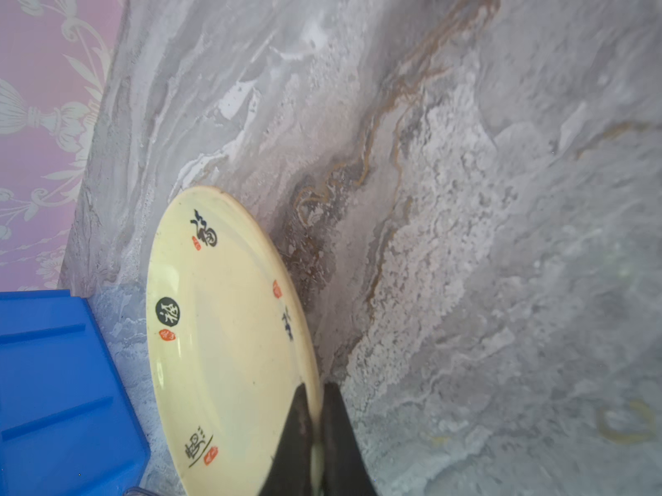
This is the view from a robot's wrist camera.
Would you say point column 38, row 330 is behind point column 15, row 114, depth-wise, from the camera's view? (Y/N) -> N.
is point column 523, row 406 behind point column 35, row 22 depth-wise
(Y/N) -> N.
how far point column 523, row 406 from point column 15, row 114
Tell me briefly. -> It comes to 20.5 in.
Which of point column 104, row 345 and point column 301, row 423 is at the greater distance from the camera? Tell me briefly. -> My answer is point column 104, row 345.
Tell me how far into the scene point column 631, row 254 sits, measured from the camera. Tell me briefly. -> Its depth is about 3.6 in.
